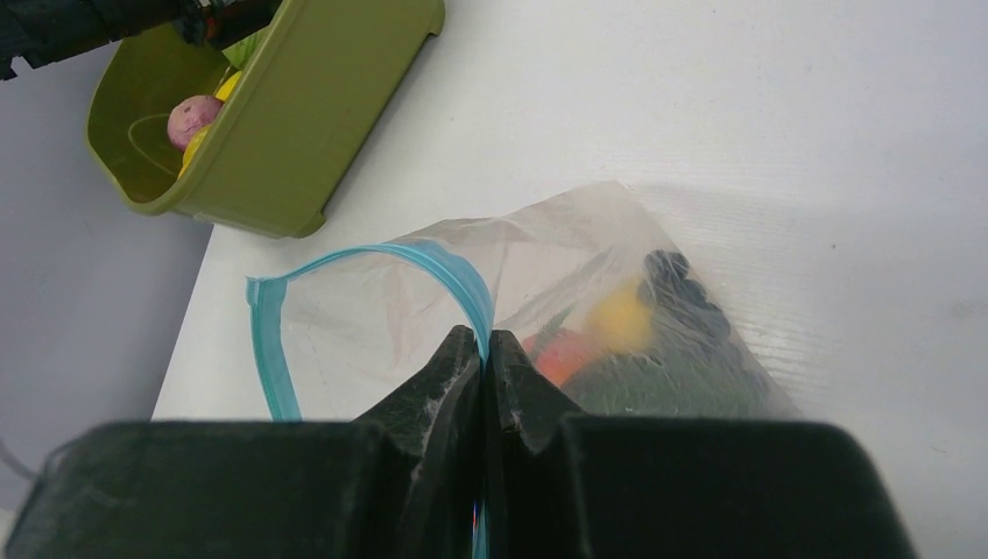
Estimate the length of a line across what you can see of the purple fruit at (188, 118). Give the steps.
Real size ≈ 6.8 cm
Endpoints: (169, 138), (211, 96)
Size in pixels = √((211 - 169)² + (138 - 96)²) = 59 px
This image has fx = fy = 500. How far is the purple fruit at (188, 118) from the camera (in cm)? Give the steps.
Depth = focal length · real size / size in pixels = 500 · 6.8 / 59 = 57.6 cm
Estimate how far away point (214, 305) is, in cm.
64.4
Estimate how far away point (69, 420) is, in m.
0.631
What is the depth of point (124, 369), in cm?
66.7
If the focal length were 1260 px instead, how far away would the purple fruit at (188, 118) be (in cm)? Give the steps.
Depth = focal length · real size / size in pixels = 1260 · 6.8 / 59 = 145.2 cm
